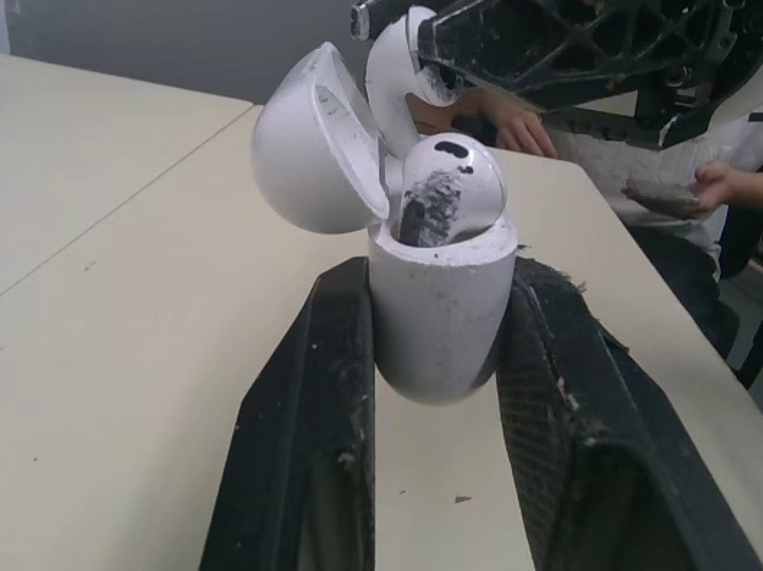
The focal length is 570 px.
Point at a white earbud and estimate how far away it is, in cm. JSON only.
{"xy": [453, 192], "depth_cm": 7.3}
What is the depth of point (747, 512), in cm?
23.8
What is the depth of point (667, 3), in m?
0.112
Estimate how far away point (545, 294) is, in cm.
7.6
